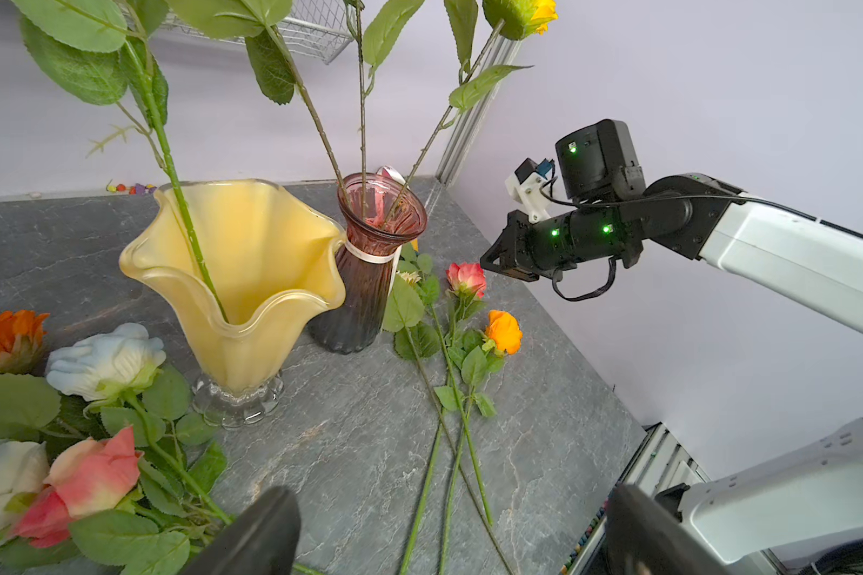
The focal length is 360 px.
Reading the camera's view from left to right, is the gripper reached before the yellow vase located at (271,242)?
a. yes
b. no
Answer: b.
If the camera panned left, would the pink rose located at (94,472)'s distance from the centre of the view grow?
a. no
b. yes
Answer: a.
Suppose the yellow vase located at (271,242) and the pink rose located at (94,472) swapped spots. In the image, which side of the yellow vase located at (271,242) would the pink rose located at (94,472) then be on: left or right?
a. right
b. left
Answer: a.
